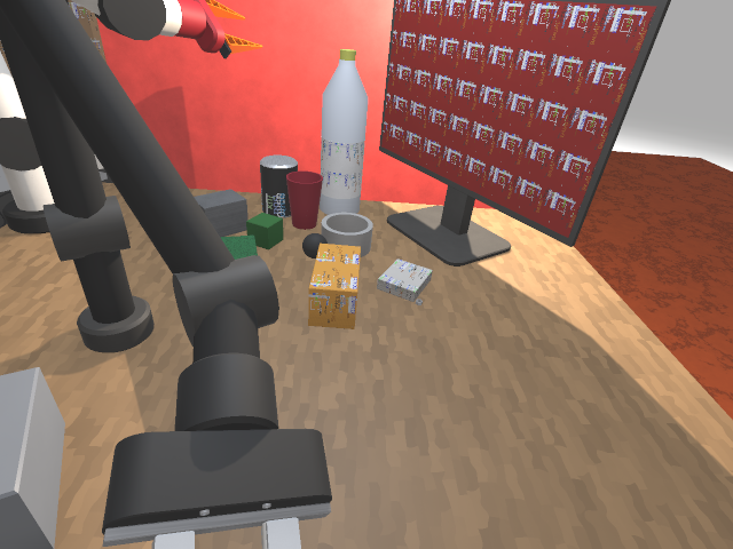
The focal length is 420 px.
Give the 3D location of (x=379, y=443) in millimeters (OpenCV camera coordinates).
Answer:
(14, 175, 437)

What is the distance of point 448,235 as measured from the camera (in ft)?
2.76

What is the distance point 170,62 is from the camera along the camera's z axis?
1055mm

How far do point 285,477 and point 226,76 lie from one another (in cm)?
108.1

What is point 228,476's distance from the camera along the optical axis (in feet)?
0.78

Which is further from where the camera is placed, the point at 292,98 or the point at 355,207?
the point at 292,98

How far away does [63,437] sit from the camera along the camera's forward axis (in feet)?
1.34

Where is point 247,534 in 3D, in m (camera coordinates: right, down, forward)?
(-0.099, 0.218, 0.352)

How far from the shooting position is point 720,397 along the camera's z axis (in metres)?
1.77

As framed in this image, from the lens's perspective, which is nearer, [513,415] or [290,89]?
[513,415]

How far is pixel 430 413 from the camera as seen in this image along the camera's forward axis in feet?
1.56

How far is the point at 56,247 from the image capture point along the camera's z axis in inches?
16.75

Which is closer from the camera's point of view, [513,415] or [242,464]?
[242,464]

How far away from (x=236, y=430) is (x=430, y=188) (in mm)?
1088

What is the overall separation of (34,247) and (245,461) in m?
0.67

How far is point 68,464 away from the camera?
39.0cm

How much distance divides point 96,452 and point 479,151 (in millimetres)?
684
